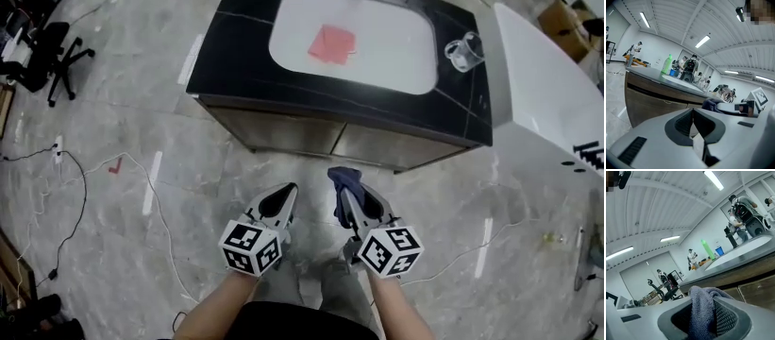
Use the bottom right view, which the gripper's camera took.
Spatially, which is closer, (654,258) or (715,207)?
(715,207)

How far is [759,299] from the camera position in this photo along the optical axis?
145 mm

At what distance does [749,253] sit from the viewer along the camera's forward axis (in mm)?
178

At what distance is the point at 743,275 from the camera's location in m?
0.17

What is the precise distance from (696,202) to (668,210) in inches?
48.70

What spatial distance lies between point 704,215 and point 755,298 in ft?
13.69

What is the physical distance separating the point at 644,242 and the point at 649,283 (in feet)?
7.12

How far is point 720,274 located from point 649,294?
14.097ft

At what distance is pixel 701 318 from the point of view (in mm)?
68

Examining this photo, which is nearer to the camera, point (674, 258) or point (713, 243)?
point (713, 243)

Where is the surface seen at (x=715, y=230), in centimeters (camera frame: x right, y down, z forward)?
(133.3, -138.6, 350.6)

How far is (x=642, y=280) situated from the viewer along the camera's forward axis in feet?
11.41

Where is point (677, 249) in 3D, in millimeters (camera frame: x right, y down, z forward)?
(-1062, -523, 5522)

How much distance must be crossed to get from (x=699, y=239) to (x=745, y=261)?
14.049 ft

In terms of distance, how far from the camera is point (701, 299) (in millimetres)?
83

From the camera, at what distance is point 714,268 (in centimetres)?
29.7

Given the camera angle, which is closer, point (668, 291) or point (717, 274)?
point (717, 274)

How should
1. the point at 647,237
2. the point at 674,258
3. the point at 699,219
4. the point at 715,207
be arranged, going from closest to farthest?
the point at 647,237, the point at 715,207, the point at 699,219, the point at 674,258

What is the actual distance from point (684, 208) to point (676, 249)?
10.821ft

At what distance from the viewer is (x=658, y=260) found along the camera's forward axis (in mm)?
4479

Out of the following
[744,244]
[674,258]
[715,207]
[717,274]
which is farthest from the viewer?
[674,258]

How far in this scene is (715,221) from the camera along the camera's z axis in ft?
11.07

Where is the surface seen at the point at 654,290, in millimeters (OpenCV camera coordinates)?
(-2120, 1921, 3513)
